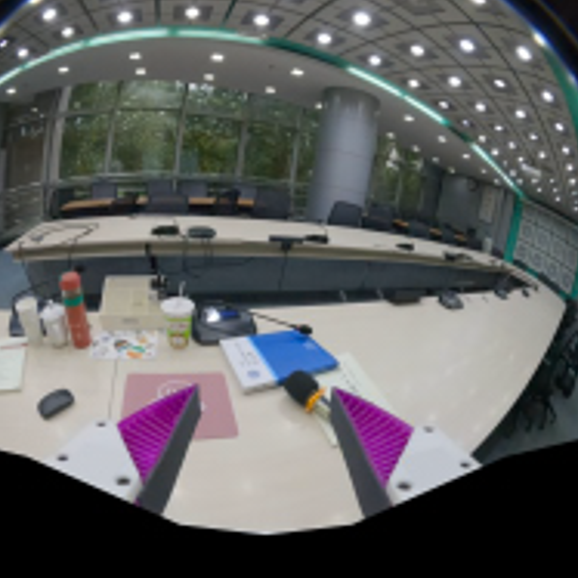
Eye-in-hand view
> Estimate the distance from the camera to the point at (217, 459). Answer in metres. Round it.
0.44 meters
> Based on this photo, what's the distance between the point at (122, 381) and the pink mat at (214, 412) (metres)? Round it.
0.25 meters
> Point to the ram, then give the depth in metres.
I don't see the ram anywhere in the frame.
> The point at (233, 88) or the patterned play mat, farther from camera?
I'd need a view that shows the patterned play mat, and this one doesn't.
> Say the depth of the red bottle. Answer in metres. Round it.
0.56 meters
